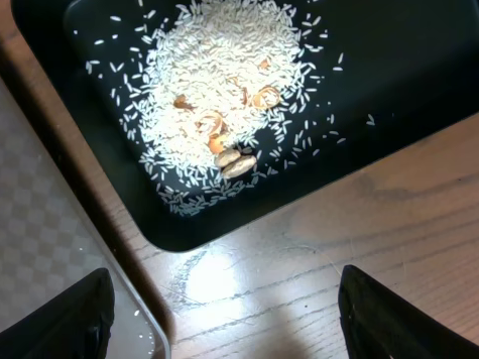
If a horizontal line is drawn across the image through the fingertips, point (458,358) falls below it.
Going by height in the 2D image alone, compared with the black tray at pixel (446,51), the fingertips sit lower.
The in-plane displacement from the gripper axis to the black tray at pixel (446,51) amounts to 15 centimeters to the right and 6 centimeters up.
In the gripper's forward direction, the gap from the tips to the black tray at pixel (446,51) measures 16 centimeters.
